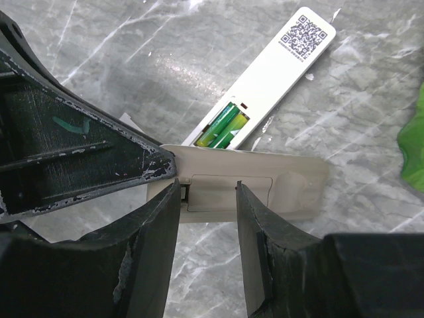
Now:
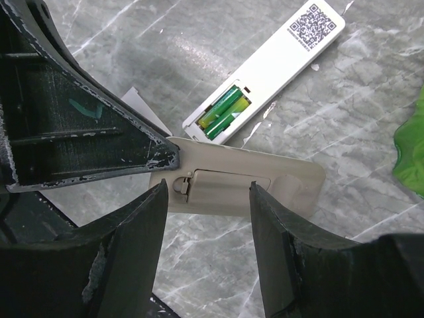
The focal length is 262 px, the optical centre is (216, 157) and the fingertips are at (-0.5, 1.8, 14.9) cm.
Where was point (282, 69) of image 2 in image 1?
[278, 81]
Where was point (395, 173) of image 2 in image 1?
[403, 177]
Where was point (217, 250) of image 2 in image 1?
[229, 275]
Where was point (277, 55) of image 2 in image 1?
[271, 69]
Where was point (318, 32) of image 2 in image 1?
[310, 42]
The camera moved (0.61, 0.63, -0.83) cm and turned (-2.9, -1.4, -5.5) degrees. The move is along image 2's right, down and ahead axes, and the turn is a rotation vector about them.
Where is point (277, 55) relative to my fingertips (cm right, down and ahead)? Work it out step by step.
Same point in image 1: (271, 69)
Lens distortion: small
With the camera's turn undone = (271, 69) rotated by (2.9, 1.4, 5.5) degrees = (288, 60)
Disparity in x = 288 - 277 = 11 px
Pixels from centre = 288 - 216 = 72 px
Depth = (focal length × move right - pixels from centre × move ahead) / disparity = (262 × 0.61 - 72 × (-0.83)) / 11 = (159.82 - (-59.76)) / 11 = 219.58 / 11 = 20.0 cm
Right of the camera = (x - centre x) × depth / focal length = (277 - 216) × 20.0 / 262 = 4.7 cm
Down from the camera = (y - centre y) × depth / focal length = (55 - 157) × 20.0 / 262 = -7.8 cm
Offset = (right, down, depth) - fingertips = (4.7, -7.8, 20.0) - (-0.5, 1.8, 14.9) = (5.2, -9.6, 5.1) cm
Is that point where the fingertips would close? no
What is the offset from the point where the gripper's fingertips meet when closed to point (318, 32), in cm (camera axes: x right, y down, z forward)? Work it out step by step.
Same point in image 1: (310, 42)
Lens distortion: small
With the camera's turn undone = (310, 42) rotated by (2.9, 1.4, 5.5) degrees = (331, 35)
Disparity in x = 331 - 318 = 13 px
Pixels from centre = 331 - 216 = 115 px
Depth = (focal length × move right - pixels from centre × move ahead) / disparity = (262 × 0.61 - 115 × (-0.83)) / 13 = (159.82 - (-95.45)) / 13 = 255.27 / 13 = 19.6 cm
Right of the camera ≈ 7.7 cm
Down from the camera ≈ -9.5 cm
Offset = (right, down, depth) - fingertips = (7.7, -9.5, 19.6) - (-0.5, 1.8, 14.9) = (8.2, -11.3, 4.7) cm
Is that point where the fingertips would close? no
